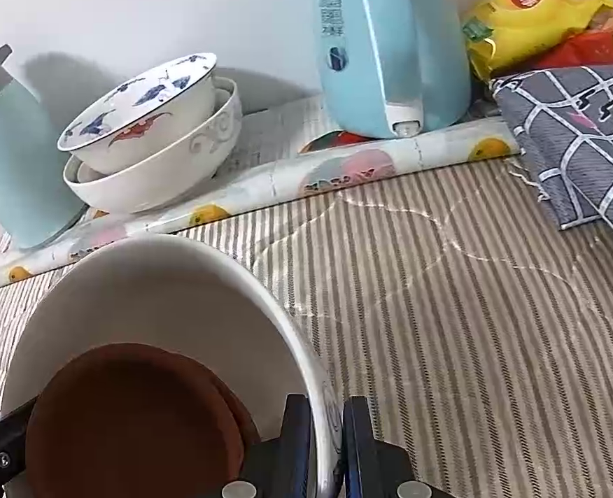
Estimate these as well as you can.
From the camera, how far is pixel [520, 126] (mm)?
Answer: About 295 mm
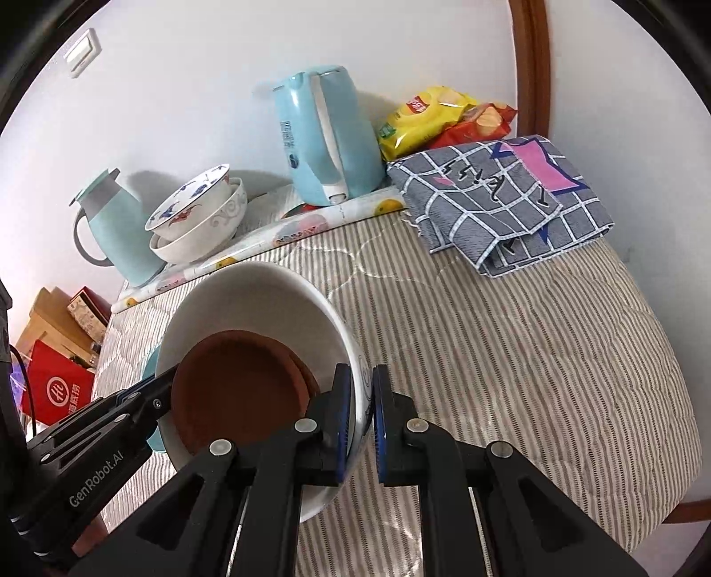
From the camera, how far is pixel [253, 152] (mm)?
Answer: About 425 mm
